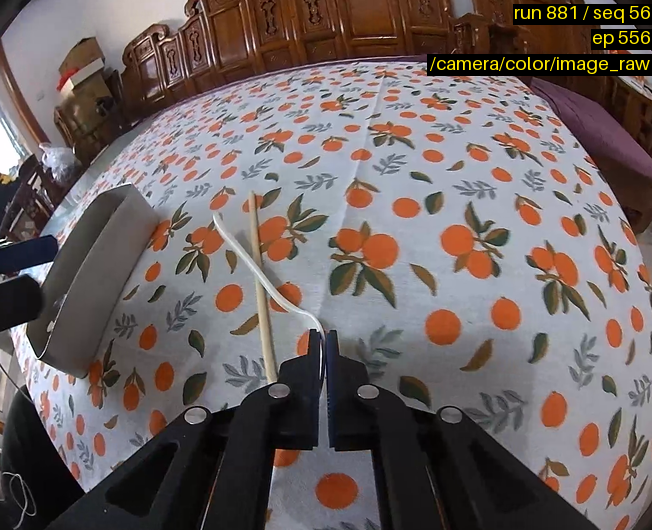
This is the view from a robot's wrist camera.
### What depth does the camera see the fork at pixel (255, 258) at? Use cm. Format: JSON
{"answer_cm": 19.0}

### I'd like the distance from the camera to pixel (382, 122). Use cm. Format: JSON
{"answer_cm": 27.5}

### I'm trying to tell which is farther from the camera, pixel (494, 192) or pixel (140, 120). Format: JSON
{"answer": "pixel (140, 120)"}

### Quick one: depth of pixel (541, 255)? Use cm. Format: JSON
{"answer_cm": 14.3}

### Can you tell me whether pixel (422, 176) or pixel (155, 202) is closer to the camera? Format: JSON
{"answer": "pixel (422, 176)"}

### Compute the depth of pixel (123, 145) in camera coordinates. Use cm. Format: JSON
{"answer_cm": 60.6}

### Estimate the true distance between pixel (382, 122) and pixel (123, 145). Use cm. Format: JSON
{"answer_cm": 81.6}

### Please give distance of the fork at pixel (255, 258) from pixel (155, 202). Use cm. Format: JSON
{"answer_cm": 21.0}

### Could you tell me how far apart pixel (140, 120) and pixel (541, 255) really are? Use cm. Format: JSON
{"answer_cm": 218.7}

